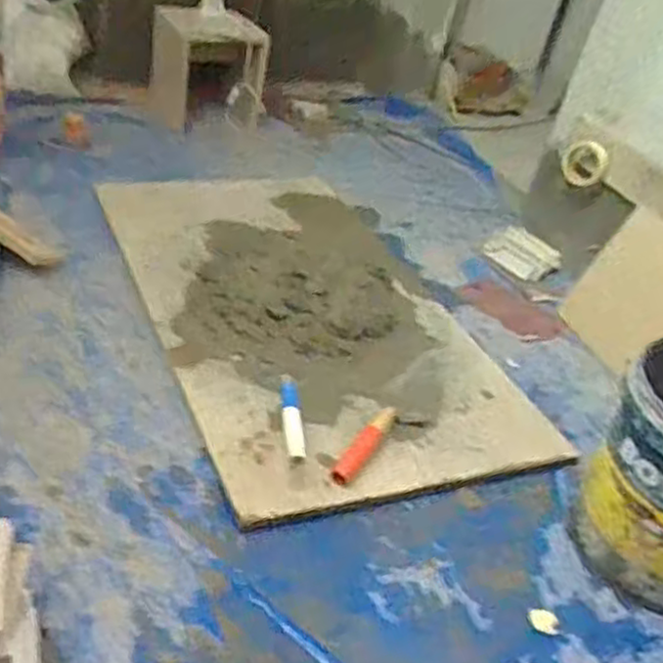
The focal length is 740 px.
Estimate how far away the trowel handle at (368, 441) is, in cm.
124.4
